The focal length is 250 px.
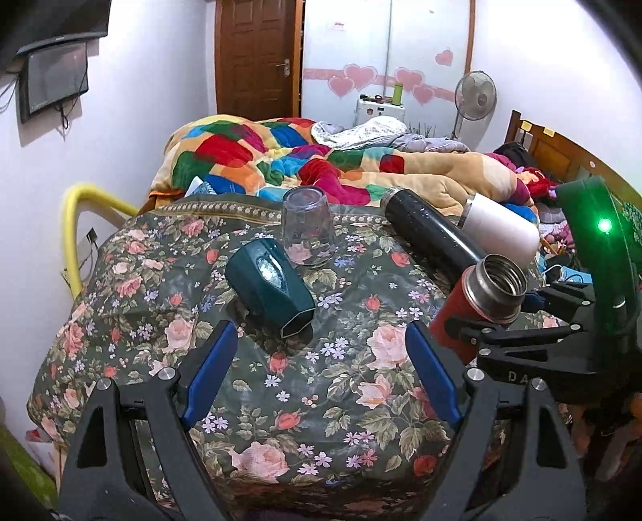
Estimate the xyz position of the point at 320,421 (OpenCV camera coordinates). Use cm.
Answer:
(-0.1, 14.2, 18.2)

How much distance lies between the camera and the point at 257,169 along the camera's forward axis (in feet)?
2.157

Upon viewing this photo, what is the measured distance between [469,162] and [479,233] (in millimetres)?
469

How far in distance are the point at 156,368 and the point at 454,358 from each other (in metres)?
0.328

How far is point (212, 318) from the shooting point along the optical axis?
25.5 centimetres

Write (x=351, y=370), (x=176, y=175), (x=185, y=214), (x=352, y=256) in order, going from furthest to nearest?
(x=176, y=175) → (x=185, y=214) → (x=352, y=256) → (x=351, y=370)

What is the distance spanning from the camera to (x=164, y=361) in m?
0.252

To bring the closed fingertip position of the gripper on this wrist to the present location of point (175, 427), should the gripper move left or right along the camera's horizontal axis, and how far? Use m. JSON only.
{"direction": "left", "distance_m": 0.040}

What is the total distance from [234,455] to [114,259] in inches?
16.04

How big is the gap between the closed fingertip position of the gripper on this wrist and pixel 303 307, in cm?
9.2

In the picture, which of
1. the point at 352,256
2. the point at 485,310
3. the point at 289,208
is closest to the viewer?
the point at 485,310

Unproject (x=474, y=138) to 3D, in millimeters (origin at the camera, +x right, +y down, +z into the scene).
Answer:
(1343, -1061, 1689)

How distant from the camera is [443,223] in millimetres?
297

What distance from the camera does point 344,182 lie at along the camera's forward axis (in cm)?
67.4

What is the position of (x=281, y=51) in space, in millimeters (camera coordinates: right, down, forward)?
(-416, -2131, 1842)

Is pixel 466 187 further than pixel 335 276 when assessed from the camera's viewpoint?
Yes

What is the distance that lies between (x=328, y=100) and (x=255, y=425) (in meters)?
2.186

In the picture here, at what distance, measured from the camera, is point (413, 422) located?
178mm

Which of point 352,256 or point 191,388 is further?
point 352,256

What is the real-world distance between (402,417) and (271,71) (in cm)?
283.9

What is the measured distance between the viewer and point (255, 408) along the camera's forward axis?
188 mm

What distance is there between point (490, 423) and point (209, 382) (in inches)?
3.73

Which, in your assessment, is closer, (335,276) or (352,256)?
(335,276)

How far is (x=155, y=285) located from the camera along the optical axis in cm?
30.5

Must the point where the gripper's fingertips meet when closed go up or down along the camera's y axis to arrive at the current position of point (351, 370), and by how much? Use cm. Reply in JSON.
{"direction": "down", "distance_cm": 7.3}

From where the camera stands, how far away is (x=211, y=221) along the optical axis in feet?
1.683

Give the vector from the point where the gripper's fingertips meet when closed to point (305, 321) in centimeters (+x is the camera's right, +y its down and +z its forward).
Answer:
(-1.6, 2.7, 10.8)
